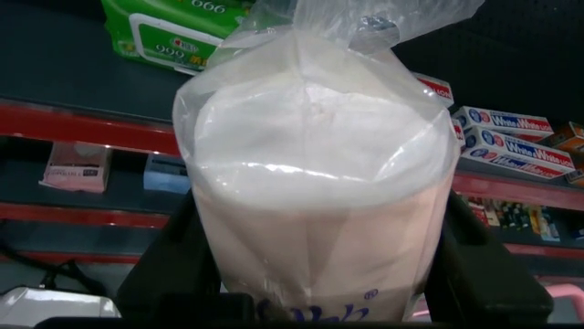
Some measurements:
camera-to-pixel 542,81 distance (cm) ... 66.1
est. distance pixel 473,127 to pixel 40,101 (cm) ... 58.1
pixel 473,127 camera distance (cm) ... 47.3
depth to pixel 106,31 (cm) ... 39.0
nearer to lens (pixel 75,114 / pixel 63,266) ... pixel 75,114
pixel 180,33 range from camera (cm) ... 32.2
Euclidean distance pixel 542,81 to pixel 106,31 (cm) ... 84.5
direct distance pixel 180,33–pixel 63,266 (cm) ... 106.7
